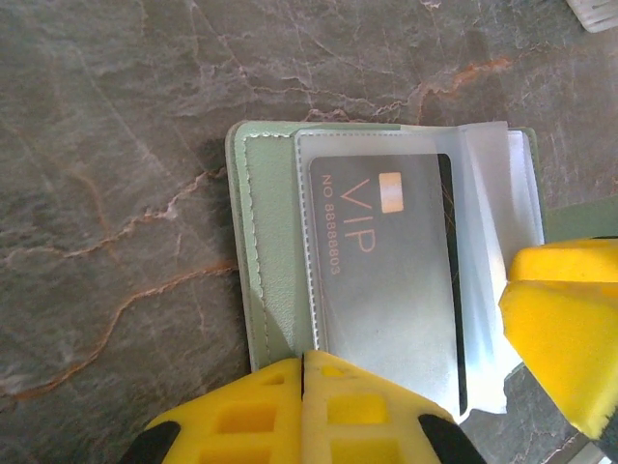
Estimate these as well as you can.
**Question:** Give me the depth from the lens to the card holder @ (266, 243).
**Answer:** Somewhere near 8.6 centimetres.

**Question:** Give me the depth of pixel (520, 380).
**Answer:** Somewhere near 17.1 centimetres.

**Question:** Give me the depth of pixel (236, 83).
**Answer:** Somewhere near 9.1 centimetres.

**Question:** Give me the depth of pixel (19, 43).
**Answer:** Somewhere near 6.6 centimetres.

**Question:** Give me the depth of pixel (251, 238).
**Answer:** Somewhere near 8.5 centimetres.

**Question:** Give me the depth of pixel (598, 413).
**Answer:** Somewhere near 8.8 centimetres.

